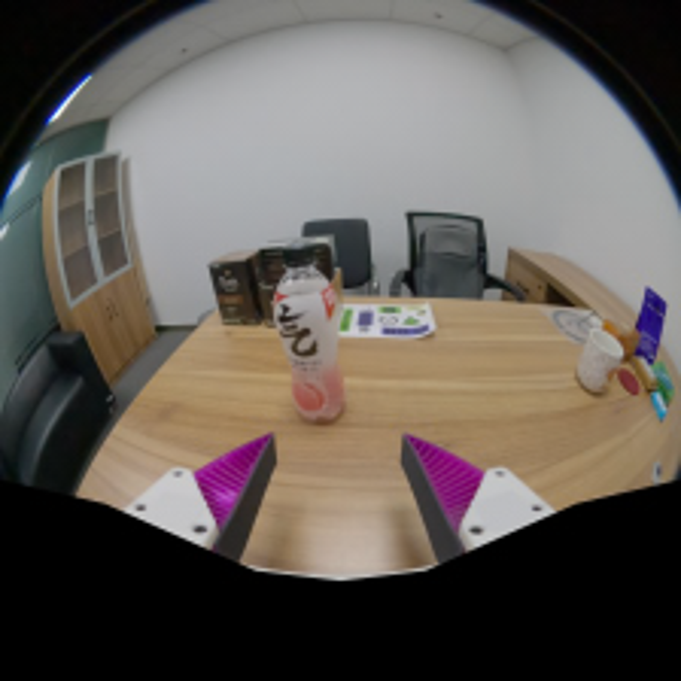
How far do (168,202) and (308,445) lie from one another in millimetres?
2125

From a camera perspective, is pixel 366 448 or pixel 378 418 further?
pixel 378 418

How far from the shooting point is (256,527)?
8.01 inches

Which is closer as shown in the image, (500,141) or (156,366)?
(500,141)

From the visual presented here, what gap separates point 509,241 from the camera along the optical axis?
1.447 metres

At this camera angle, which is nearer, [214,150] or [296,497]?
[296,497]

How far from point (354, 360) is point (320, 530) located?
276 millimetres

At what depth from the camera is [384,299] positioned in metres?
0.625

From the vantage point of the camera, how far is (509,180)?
1230 millimetres

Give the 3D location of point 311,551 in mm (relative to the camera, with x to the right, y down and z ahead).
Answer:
(-27, 194, 183)

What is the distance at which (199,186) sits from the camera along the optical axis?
1.453 metres

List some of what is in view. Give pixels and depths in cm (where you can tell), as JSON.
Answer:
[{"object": "wooden table", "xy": [427, 381], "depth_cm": 37.6}, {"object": "wooden cabinet", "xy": [101, 256]}, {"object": "clear plastic bottle", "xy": [308, 345]}, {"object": "coloured sheet", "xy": [390, 317], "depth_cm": 54.5}, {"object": "clear cup", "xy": [600, 348]}]

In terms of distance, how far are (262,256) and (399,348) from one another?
0.979 feet

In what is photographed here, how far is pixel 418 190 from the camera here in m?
1.384

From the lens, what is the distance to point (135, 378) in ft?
4.994

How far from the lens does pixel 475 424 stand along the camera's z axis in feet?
0.972

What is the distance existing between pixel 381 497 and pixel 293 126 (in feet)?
5.966

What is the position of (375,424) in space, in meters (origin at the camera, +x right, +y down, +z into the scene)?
(0.043, 0.105, 0.317)
